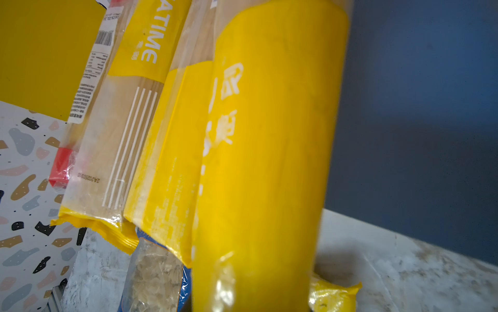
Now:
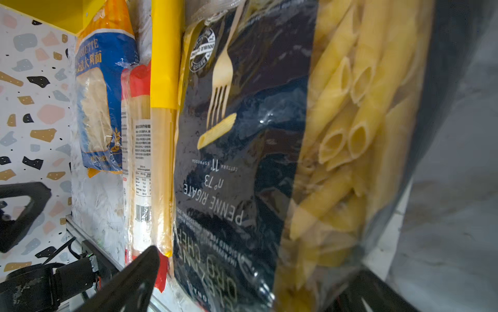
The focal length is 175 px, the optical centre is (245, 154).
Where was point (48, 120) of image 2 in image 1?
hidden
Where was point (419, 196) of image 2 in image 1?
out of view
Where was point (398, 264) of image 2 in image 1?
out of view
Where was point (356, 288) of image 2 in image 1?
on the gripper
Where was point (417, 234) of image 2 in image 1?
out of view
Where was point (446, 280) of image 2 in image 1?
out of view
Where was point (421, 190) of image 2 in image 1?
out of view
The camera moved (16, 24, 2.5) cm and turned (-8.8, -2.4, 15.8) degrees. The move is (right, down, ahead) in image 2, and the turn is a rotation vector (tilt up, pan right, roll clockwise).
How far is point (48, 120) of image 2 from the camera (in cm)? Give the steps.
Same point in image 1: hidden, so can't triangulate
Depth ≈ 54.6 cm
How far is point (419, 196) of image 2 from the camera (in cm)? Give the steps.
Same point in image 1: out of view, so can't triangulate
Depth ≈ 10.0 cm
